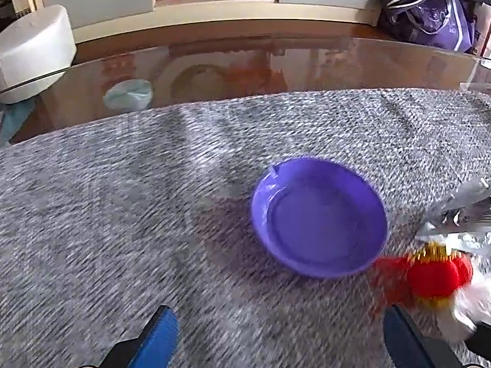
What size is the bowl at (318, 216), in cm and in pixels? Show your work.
Real span: about 7.7 cm
Edges: (259, 181), (378, 255)
Span in pixels = sqrt((378 - 259)^2 + (255 - 181)^2) = 140 px
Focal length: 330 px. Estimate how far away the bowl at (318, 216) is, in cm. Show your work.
Depth = focal length * real span / span in pixels = 330 * 7.7 / 140 = 18.1 cm
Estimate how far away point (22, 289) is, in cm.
14.1
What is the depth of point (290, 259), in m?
0.168
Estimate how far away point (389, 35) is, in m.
1.241
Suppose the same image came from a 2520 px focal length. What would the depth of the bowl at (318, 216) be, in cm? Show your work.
Depth = focal length * real span / span in pixels = 2520 * 7.7 / 140 = 138.6 cm
